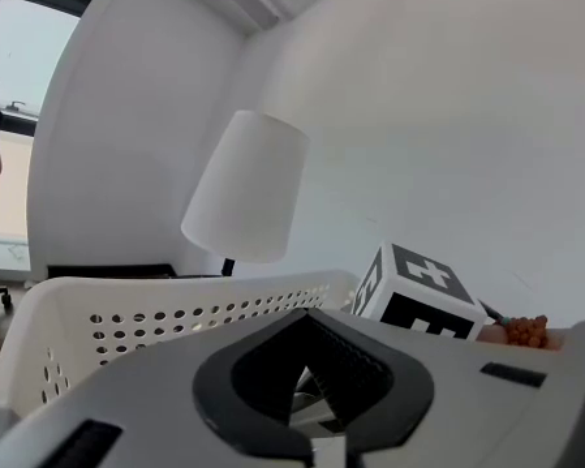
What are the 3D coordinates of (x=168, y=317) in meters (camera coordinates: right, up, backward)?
(-0.099, -0.068, -0.141)

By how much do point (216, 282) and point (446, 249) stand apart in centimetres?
54.8

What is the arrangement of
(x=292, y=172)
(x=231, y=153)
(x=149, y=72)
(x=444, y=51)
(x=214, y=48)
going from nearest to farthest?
(x=231, y=153)
(x=292, y=172)
(x=444, y=51)
(x=149, y=72)
(x=214, y=48)

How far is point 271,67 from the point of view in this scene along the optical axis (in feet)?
2.82

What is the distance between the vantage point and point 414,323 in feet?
0.29

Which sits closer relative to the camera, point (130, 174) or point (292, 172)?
point (292, 172)

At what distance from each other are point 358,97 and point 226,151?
618 mm

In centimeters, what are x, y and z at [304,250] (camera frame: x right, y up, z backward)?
(4.3, -6.3, -72.3)

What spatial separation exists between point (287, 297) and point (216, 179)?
0.16 m

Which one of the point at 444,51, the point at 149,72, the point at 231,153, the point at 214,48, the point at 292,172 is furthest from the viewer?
the point at 214,48

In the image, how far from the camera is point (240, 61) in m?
1.06

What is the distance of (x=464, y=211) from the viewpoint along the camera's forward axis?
0.41m

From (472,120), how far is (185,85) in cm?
152.6

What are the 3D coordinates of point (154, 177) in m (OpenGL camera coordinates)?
(-0.948, 0.359, -1.165)

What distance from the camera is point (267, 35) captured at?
90.1cm

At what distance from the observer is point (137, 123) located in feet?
3.04

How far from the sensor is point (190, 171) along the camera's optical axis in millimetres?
1330

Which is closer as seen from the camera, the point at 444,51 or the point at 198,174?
the point at 444,51

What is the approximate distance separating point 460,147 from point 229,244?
0.61 meters

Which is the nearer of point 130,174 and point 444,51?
point 444,51

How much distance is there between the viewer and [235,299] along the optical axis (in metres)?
0.18

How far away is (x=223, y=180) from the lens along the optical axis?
0.21 meters

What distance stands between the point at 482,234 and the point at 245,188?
569 mm
